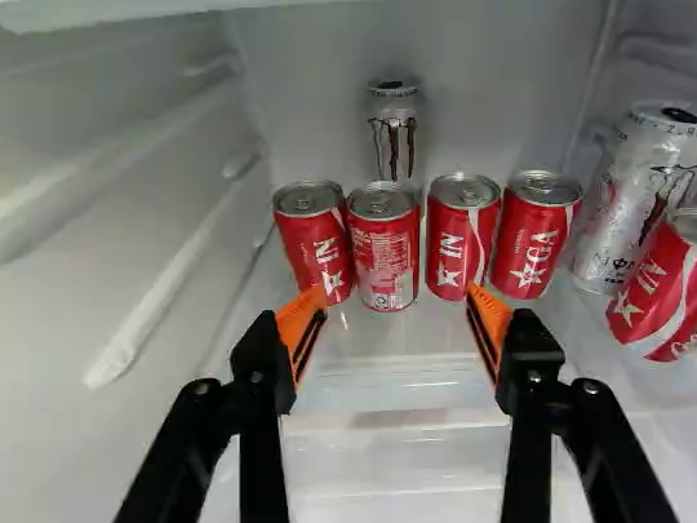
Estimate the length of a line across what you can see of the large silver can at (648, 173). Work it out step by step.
True span ≈ 15.9 cm
Edges: (590, 291), (684, 102)
Span in the image = √((684 - 590)² + (291 - 102)²) = 211 px
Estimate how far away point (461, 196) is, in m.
0.236
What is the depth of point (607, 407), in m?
0.107
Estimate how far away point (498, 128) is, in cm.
35.9
